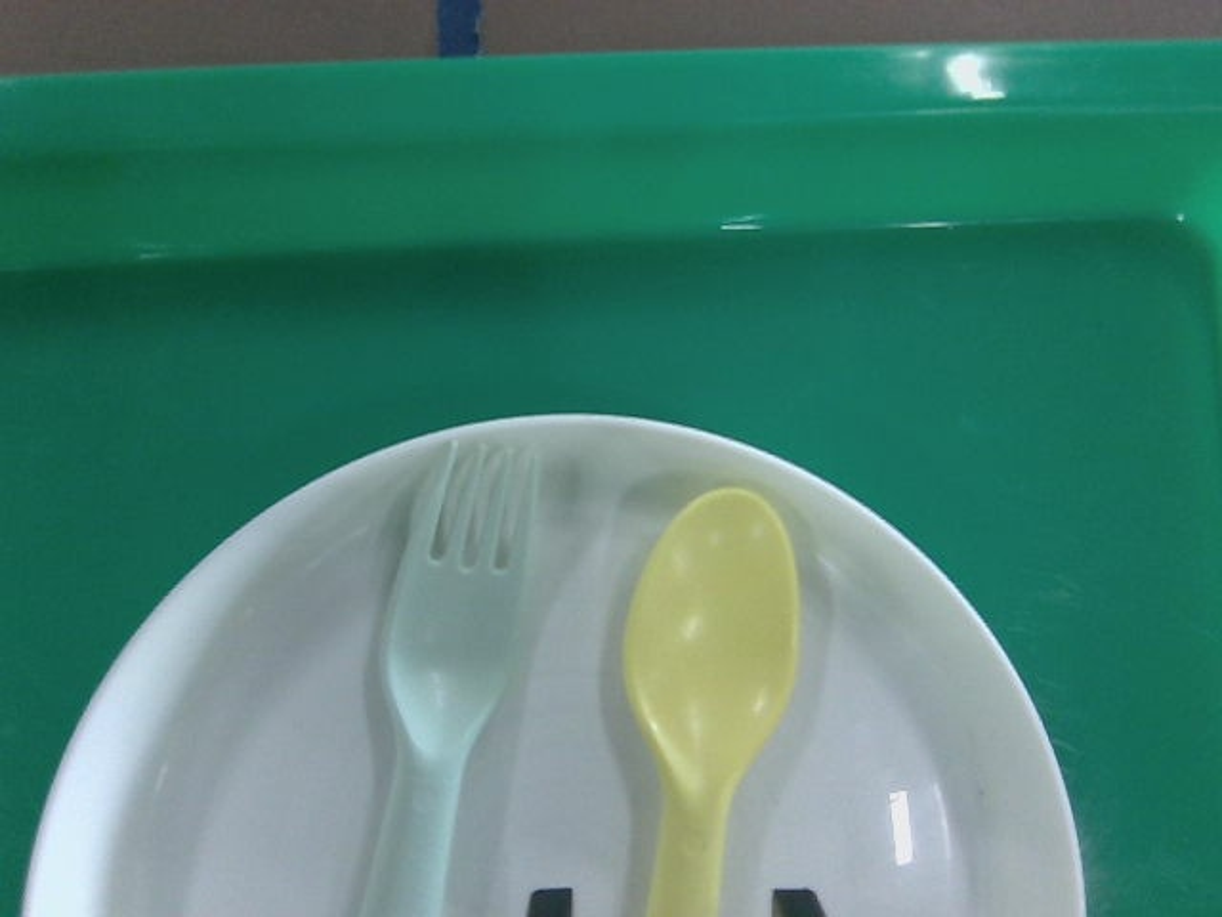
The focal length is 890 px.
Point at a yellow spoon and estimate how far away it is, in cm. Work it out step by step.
Position in the image: (713, 629)
Endpoints: (629, 702), (787, 702)
Size in pixels = 787 − 629 = 158 px
Actual size ≈ 3.1 cm
Distance from the camera = focal length × actual size ÷ size in pixels = 890 × 3.1 ÷ 158 = 17.5 cm
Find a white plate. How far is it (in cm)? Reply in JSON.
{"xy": [917, 763], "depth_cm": 17.8}
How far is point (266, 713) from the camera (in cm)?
17.1
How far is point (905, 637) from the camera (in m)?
0.174
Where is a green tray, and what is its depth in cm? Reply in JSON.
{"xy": [287, 325], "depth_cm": 18.0}
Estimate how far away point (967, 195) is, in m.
0.185
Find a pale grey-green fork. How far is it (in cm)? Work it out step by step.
Position in the image: (453, 629)
Endpoints: (381, 671), (503, 694)
Size in pixels = √((503 − 381)² + (694 − 671)²) = 124 px
Actual size ≈ 2.3 cm
Distance from the camera = focal length × actual size ÷ size in pixels = 890 × 2.3 ÷ 124 = 16.5 cm
